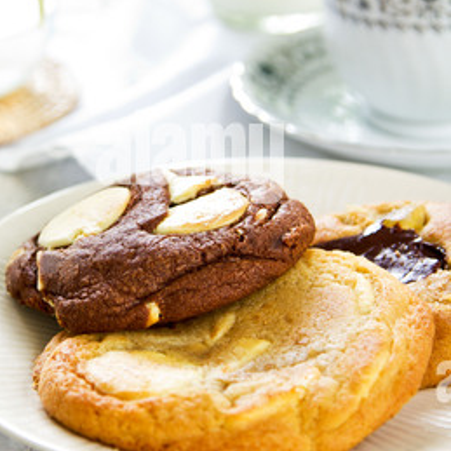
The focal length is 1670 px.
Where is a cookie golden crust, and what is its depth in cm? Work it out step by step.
Position in the image: (251, 371)
Edge pixels: (46, 410), (432, 336)
Size in the image = √((432 − 46)² + (410 − 336)²) = 393 px
Actual size ≈ 9.9 cm
Distance = focal length × actual size / size in the image = 1670 × 9.9 / 393 = 42.1 cm
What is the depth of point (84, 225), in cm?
46.4
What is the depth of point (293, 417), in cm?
40.5
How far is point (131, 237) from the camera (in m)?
0.448
